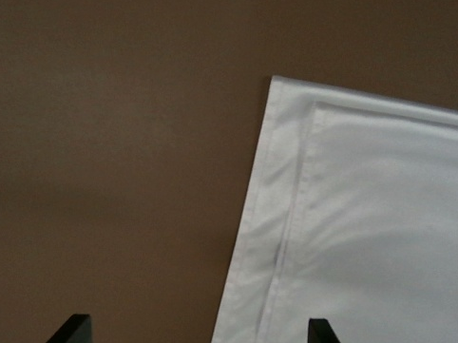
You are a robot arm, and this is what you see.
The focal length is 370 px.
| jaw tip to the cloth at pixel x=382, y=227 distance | 10 in |
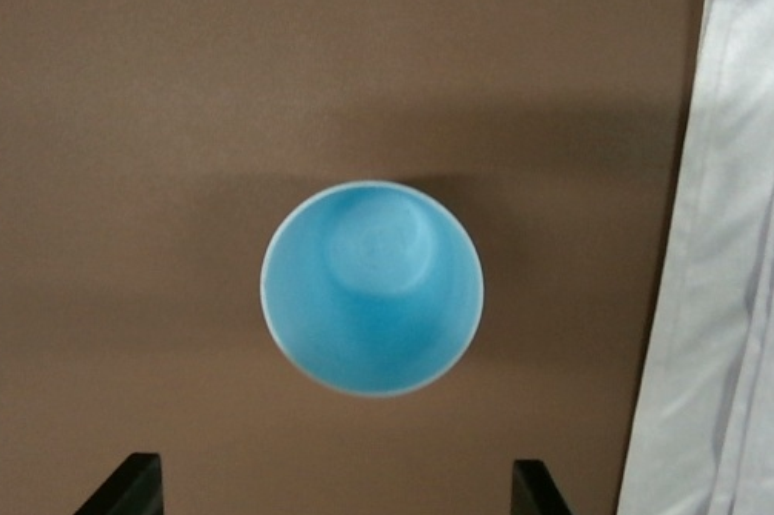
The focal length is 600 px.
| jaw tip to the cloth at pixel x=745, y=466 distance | 10 in |
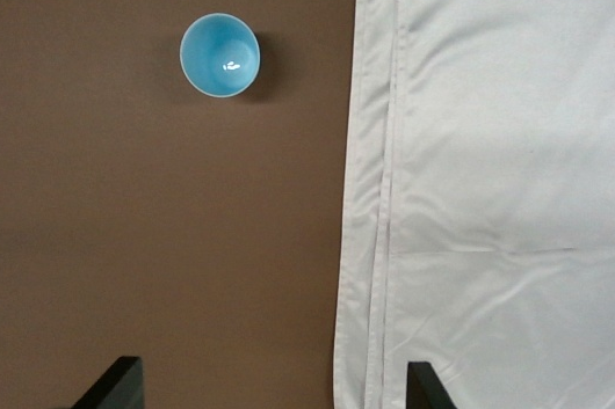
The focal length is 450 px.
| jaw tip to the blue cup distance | 17 in |
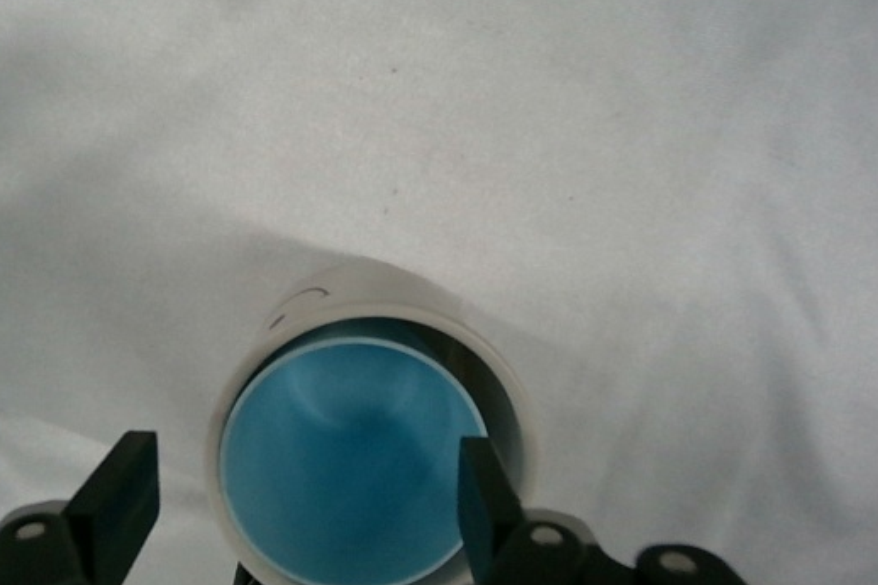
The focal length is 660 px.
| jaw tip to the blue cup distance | 3 in |
